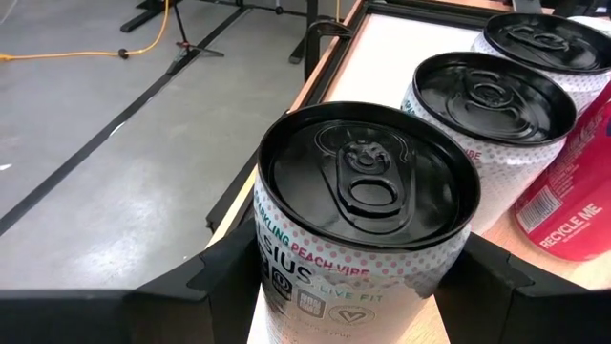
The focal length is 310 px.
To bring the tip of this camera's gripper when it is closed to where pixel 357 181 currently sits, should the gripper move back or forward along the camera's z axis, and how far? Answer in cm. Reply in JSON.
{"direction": "back", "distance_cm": 3.5}

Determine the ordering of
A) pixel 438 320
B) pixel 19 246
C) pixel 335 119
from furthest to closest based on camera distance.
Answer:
pixel 19 246, pixel 438 320, pixel 335 119

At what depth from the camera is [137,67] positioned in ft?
6.11

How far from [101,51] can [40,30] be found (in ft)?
1.78

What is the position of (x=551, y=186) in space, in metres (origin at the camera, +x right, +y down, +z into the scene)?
(0.165, 0.008, 0.208)

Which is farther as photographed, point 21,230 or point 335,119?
point 21,230

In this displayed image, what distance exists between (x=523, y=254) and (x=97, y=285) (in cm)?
123.1

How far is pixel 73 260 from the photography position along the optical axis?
1.09 m

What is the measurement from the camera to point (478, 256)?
0.07 meters

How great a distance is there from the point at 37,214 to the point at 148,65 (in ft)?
3.51

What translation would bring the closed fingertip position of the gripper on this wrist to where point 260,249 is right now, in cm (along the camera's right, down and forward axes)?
(-2.3, 0.1, -2.5)

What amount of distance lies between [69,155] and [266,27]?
4.944 ft

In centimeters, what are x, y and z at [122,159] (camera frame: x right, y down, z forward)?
(-84.3, -7.3, 139.4)

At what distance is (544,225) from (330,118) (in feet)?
0.70

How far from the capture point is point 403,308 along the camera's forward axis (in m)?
0.08

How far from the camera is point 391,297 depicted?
71 mm

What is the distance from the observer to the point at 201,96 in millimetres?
1696

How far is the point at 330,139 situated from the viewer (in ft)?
0.28

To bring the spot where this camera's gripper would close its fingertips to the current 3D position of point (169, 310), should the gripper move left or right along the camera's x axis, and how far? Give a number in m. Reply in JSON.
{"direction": "left", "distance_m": 0.030}

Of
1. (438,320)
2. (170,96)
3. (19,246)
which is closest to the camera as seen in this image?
(438,320)

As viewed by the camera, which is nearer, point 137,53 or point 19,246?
point 19,246

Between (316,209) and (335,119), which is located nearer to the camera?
(316,209)

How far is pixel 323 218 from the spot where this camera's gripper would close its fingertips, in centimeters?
4.3

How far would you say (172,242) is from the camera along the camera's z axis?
115.2 centimetres

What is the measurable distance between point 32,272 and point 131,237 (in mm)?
316

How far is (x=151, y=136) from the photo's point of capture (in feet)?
4.90

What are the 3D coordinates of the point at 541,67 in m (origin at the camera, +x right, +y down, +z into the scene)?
(0.133, -0.062, 0.175)
